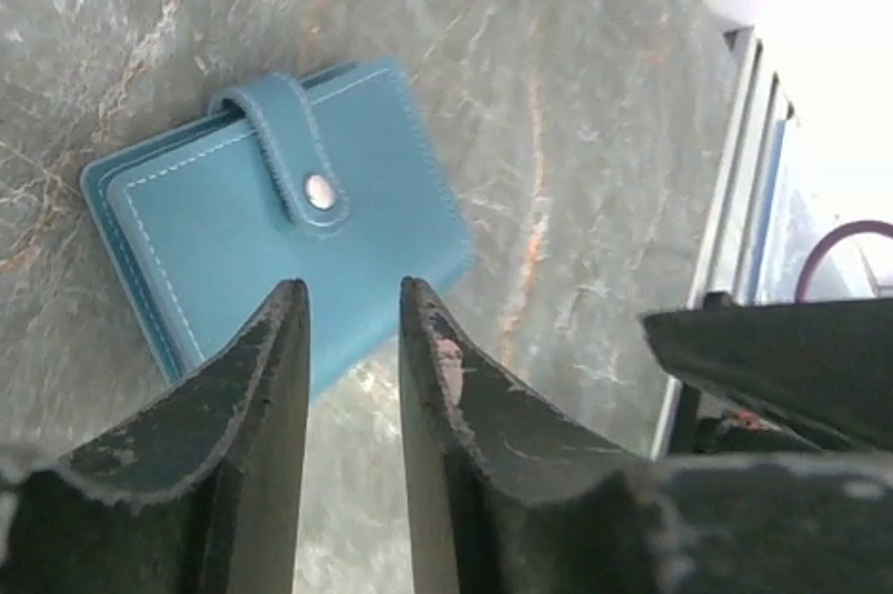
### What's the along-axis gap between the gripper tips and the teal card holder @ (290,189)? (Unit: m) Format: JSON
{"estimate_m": 0.054}

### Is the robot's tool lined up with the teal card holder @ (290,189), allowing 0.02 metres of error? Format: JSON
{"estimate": false}

